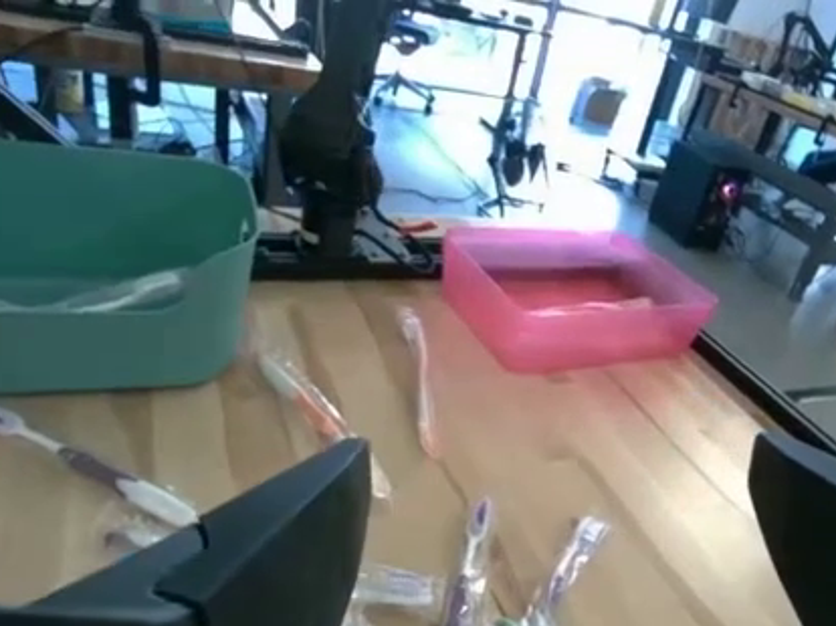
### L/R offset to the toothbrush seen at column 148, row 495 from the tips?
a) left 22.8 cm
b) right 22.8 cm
a

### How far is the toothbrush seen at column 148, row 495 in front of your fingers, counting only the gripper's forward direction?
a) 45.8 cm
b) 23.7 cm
b

